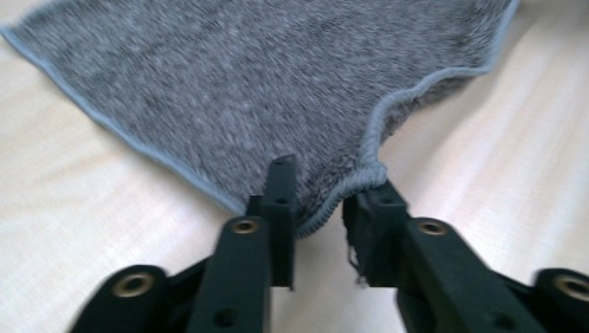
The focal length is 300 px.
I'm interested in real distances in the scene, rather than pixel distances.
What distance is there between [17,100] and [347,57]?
192 millimetres

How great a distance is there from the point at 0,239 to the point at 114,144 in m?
0.059

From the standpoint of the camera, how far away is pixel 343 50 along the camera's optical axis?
0.193 metres

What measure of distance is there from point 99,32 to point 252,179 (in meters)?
0.154

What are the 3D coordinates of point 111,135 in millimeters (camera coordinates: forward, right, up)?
(156, -95, 16)

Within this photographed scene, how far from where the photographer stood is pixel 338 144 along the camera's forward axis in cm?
15.1

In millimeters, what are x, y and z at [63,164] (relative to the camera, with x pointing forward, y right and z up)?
(146, -113, 1)

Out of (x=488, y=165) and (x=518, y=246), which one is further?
(x=488, y=165)

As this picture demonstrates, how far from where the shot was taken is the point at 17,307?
0.374 feet

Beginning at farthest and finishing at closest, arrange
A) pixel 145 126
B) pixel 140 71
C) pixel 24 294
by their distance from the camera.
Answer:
pixel 140 71 → pixel 145 126 → pixel 24 294

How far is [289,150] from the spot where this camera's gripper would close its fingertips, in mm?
38

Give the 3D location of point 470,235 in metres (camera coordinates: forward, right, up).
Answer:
(0.137, 0.080, -0.031)

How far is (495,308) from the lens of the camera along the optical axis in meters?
0.049

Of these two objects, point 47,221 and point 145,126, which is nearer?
point 47,221

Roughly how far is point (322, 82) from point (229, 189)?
0.291 ft

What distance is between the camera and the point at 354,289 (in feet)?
0.402

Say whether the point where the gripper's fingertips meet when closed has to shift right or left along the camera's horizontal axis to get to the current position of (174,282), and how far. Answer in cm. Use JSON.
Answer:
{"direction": "left", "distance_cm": 3.5}

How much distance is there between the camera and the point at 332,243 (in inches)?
5.13

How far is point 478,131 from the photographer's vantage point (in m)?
0.169

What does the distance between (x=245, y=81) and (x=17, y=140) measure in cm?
12.0

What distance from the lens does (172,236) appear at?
131 millimetres

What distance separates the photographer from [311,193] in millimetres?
126

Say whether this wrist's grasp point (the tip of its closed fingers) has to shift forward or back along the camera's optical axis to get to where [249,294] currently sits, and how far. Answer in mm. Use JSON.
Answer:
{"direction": "back", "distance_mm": 61}

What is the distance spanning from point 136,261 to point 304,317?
7.2 cm

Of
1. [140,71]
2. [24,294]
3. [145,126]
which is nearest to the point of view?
[24,294]

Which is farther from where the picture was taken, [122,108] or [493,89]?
[493,89]

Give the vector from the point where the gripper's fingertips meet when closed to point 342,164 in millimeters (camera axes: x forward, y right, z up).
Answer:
(23, 12, 9)
